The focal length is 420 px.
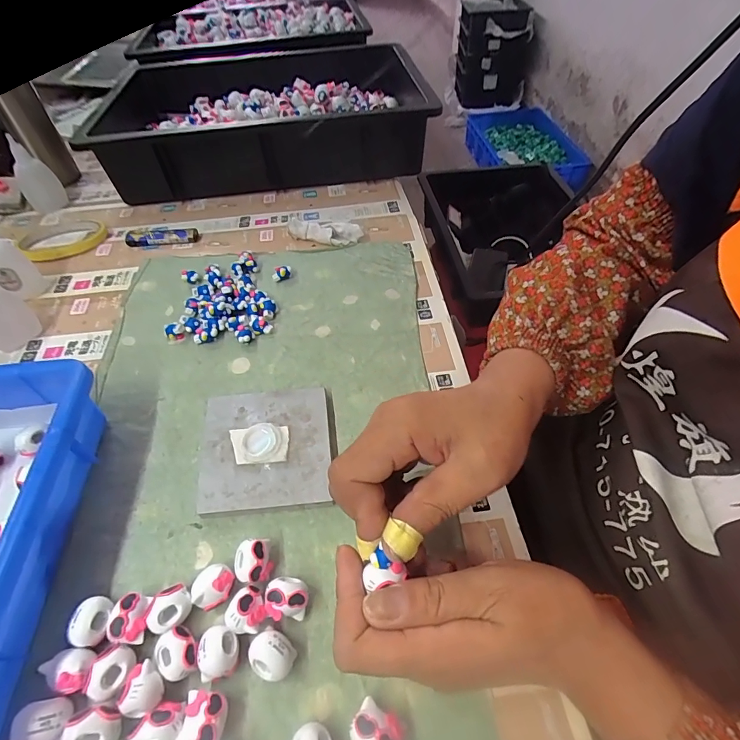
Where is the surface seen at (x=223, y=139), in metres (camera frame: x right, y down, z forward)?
(-0.173, -0.273, 0.496)

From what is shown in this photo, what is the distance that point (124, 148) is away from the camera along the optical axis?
48.4 cm

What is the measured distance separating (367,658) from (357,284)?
1.091 feet

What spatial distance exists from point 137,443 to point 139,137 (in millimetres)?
360

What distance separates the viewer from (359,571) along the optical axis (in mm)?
218

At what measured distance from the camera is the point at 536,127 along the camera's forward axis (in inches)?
77.60

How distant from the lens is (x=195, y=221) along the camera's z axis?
1.724ft

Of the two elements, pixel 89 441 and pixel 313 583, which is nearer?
pixel 313 583

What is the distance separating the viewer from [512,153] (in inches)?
75.17

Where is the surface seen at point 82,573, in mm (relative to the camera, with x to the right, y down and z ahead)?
(-190, 134, 277)

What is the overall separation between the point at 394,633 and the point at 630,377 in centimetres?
21.1

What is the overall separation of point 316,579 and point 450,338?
0.235 m

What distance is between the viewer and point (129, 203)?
1.845 feet

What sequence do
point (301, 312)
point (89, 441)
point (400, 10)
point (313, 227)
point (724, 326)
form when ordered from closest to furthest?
point (724, 326) → point (89, 441) → point (301, 312) → point (313, 227) → point (400, 10)

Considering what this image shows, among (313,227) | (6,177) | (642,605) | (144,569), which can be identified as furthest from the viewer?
(6,177)

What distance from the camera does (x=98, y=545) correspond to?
0.287 m

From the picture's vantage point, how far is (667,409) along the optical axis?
0.833 ft

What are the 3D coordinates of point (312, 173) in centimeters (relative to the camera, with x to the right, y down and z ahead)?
(-8.0, -27.0, 57.6)

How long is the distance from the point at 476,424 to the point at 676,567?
12.3cm

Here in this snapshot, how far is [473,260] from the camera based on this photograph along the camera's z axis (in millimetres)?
847

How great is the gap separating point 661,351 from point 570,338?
0.172 feet
